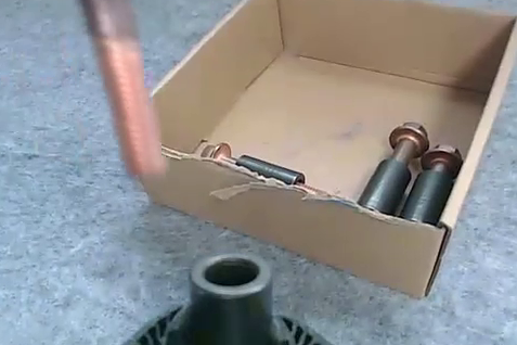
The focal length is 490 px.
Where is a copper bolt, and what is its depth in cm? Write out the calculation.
Pixel: (408, 139)
Edges: (406, 122), (411, 160)
Size in the image = sqrt((411 - 406)^2 + (160 - 122)^2) = 38 px
Real size ≈ 2.0 cm
Depth = focal length * real size / size in the image = 490 * 2.0 / 38 = 25.8 cm
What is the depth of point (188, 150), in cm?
27.9
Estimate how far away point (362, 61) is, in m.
0.316
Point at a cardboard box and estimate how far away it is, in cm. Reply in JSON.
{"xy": [305, 77], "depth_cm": 32.1}
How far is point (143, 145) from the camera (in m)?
0.111
